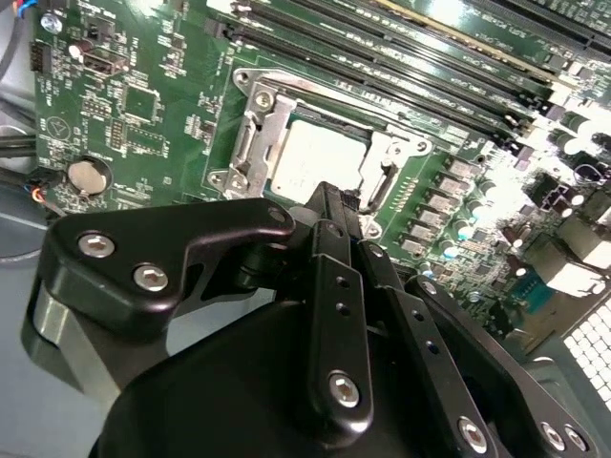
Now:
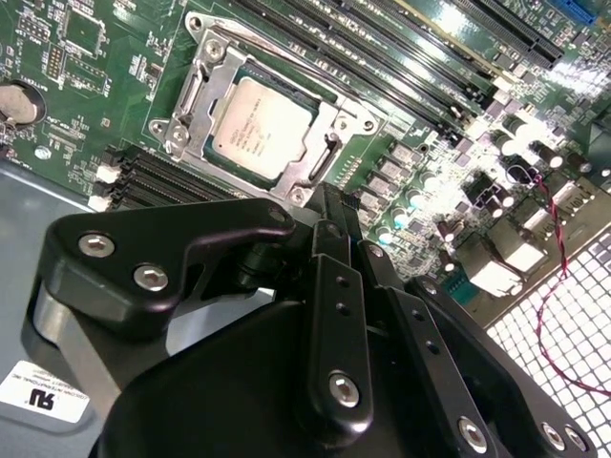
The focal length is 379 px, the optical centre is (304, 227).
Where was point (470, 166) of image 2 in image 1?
[530, 169]
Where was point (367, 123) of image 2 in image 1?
[420, 144]
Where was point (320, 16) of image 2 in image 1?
[363, 51]
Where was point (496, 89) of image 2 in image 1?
[552, 91]
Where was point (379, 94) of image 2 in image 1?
[429, 115]
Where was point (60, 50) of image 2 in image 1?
[121, 122]
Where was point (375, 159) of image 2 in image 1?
[432, 177]
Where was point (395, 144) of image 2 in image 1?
[451, 160]
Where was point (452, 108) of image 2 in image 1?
[507, 116]
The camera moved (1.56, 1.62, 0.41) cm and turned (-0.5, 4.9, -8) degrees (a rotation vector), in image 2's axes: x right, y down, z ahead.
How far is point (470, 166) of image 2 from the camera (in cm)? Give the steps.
Same point in image 1: (530, 169)
Lens distortion: small
With the camera's turn undone = (530, 169) rotated by (0.5, -4.9, 8) degrees = (494, 197)
Disparity in y = 197 - 166 = 31 px
Pixels from centre = 197 - 227 = -30 px
Depth = (focal length × move down - pixels from centre × move ahead) / disparity = (379 × 1.62 - (-30) × 0.41) / 31 = (613.98 - (-12.3)) / 31 = 626.28 / 31 = 20.2 cm
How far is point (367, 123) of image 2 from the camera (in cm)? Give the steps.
Same point in image 1: (420, 144)
Lens distortion: small
With the camera's turn undone = (420, 144) rotated by (0.5, -4.9, 8) degrees = (396, 157)
Disparity in y = 157 - 123 = 34 px
Pixels from centre = 157 - 227 = -70 px
Depth = (focal length × move down - pixels from centre × move ahead) / disparity = (379 × 1.62 - (-70) × 0.41) / 34 = (613.98 - (-28.7)) / 34 = 642.68 / 34 = 18.9 cm
